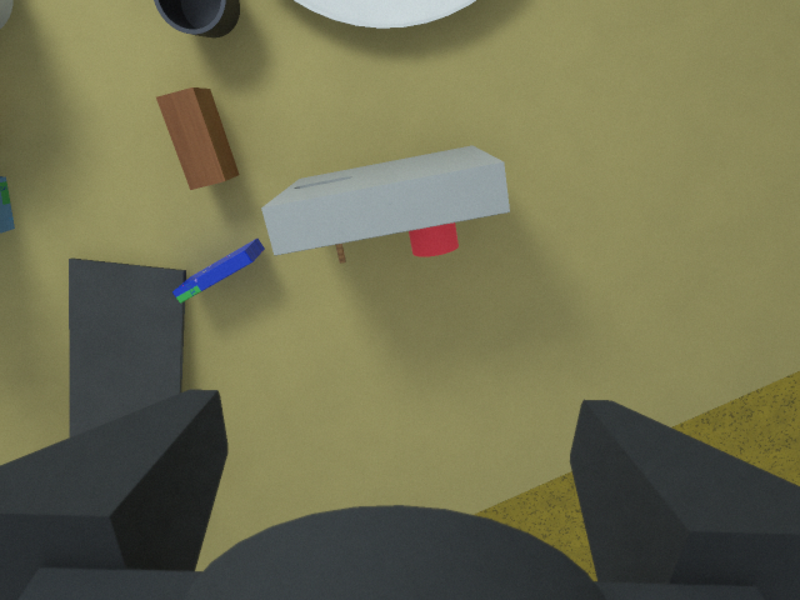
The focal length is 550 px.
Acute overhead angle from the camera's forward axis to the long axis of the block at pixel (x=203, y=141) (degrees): 13
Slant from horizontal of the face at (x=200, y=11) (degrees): 0
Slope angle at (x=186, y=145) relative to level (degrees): 0
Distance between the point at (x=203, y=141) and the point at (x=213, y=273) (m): 0.097
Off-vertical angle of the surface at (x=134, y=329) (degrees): 81
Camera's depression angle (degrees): 70
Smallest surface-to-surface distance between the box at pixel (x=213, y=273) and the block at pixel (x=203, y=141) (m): 0.052
